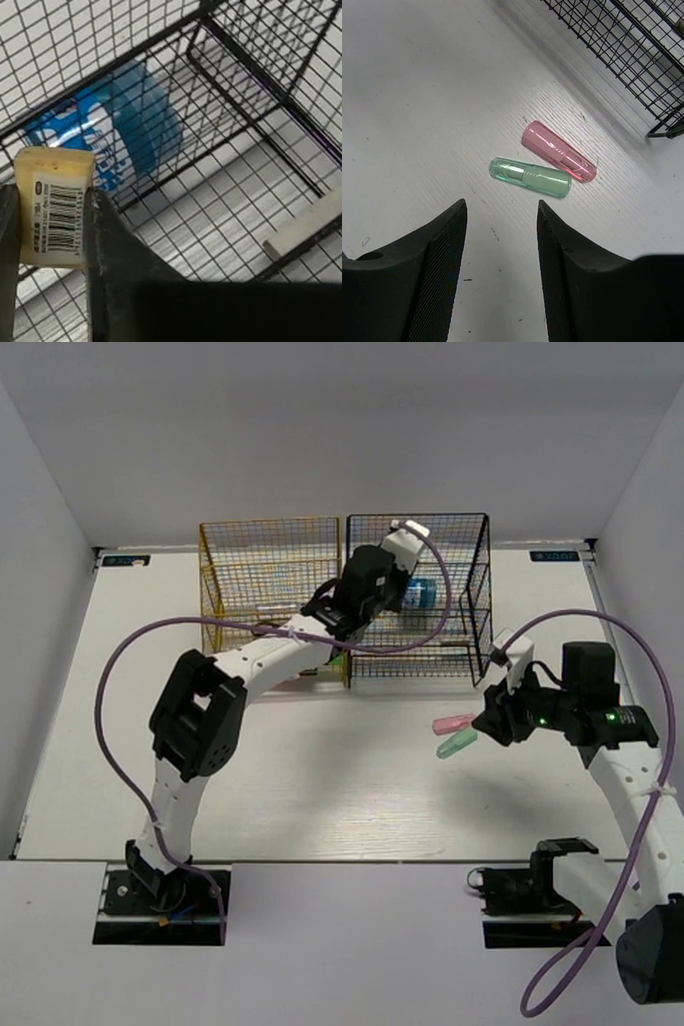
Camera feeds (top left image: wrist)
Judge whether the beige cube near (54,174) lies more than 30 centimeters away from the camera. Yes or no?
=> No
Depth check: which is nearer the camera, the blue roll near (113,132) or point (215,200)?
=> The blue roll near (113,132)
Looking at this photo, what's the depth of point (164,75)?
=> 36 centimeters
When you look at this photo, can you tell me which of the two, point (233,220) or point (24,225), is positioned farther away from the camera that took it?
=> Point (233,220)
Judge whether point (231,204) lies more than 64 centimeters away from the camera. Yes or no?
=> No
